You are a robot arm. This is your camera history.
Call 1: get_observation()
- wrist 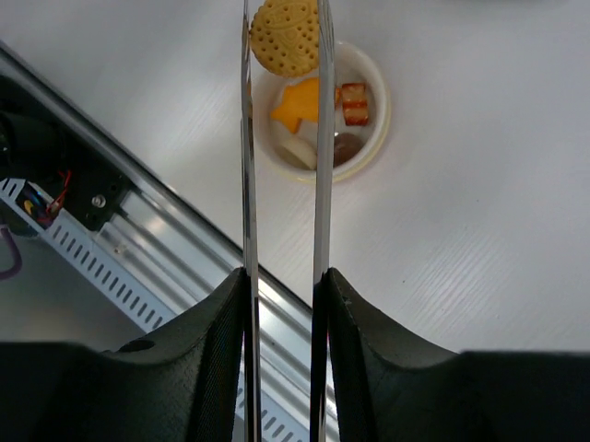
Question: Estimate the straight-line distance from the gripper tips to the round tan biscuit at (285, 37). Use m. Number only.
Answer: 0.129

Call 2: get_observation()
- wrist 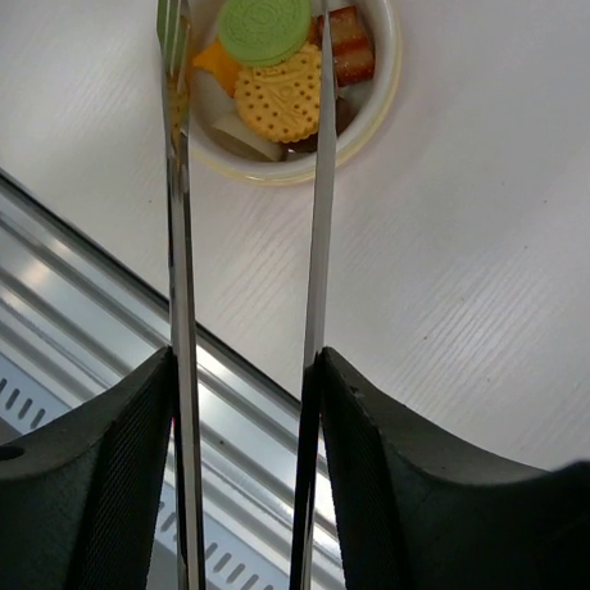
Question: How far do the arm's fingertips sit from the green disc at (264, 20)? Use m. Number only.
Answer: 0.162

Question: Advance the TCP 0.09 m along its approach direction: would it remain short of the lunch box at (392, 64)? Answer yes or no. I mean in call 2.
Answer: yes

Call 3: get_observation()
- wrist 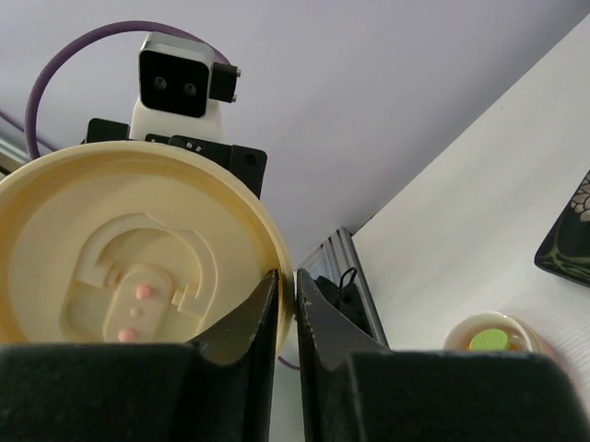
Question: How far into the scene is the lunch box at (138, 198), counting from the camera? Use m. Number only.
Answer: 0.138

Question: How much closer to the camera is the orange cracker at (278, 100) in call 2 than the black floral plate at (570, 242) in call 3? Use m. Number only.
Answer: 0.195

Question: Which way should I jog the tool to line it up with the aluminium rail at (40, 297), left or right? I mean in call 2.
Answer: left

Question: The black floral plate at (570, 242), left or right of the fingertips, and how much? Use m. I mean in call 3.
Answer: 0.336 to the right

